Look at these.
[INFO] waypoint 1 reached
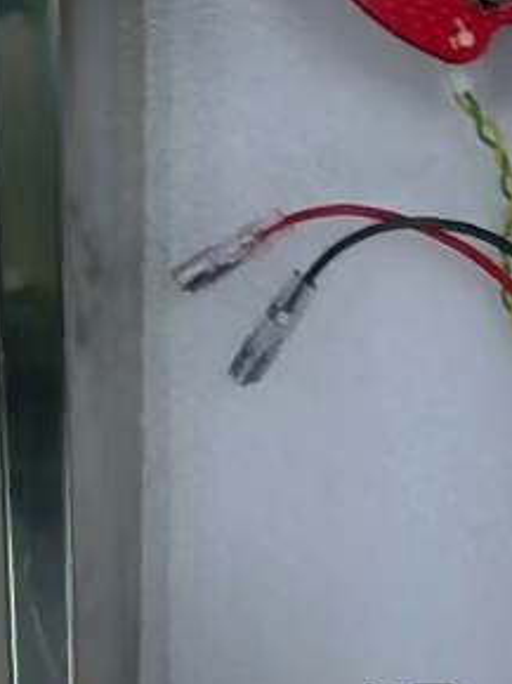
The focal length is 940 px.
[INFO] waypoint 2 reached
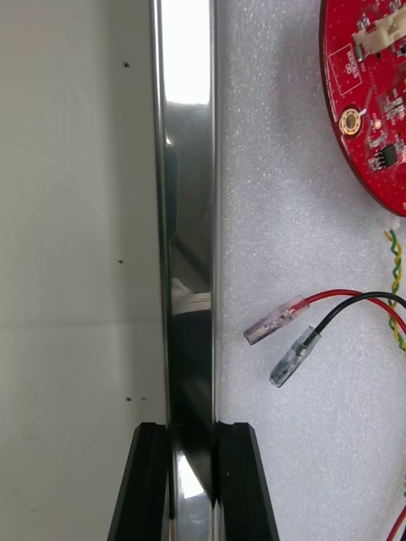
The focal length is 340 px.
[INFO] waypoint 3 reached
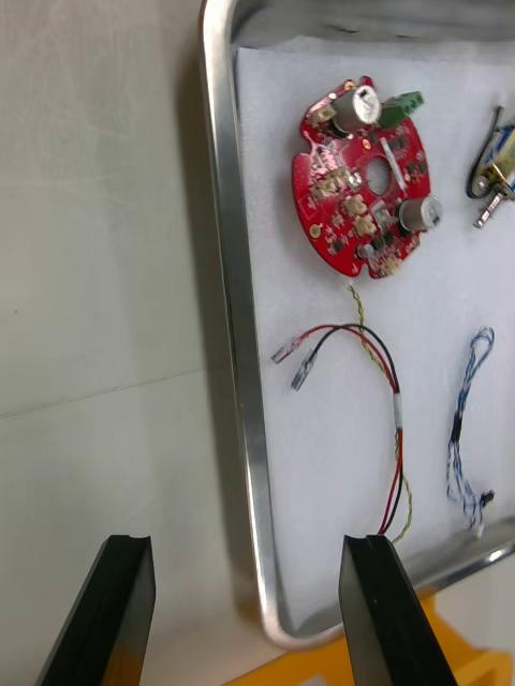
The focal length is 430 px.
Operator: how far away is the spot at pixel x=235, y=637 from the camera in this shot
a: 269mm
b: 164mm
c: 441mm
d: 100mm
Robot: a
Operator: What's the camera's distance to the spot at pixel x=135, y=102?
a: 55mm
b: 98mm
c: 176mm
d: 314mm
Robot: c
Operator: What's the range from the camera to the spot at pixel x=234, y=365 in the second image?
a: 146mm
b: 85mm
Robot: a
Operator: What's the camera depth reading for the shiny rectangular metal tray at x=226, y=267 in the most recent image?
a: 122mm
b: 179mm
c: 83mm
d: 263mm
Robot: b
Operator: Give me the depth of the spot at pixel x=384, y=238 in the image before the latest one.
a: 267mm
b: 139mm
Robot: b
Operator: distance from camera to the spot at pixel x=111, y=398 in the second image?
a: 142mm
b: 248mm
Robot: a
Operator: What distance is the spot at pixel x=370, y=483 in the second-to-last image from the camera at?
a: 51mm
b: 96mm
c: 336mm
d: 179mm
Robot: d
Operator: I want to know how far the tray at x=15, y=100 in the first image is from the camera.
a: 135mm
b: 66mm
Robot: a
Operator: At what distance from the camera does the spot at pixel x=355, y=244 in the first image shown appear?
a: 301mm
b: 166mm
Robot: b
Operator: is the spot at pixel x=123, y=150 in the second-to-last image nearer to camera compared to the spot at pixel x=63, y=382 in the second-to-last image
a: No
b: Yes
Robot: b
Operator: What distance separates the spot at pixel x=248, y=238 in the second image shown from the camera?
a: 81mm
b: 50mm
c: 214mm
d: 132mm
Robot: d
